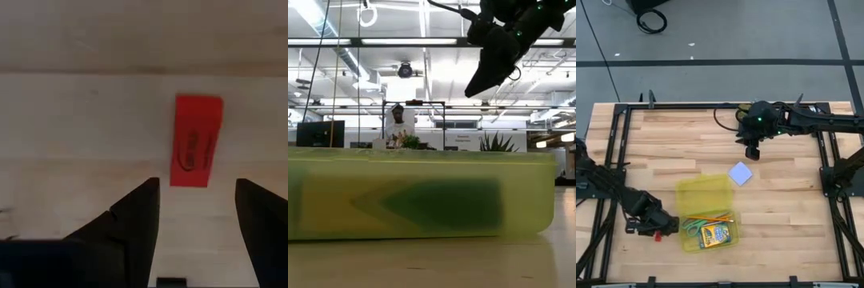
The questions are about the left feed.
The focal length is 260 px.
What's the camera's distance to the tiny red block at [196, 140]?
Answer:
About 11.9 centimeters.
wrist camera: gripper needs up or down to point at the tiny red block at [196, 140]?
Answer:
The gripper should go up.
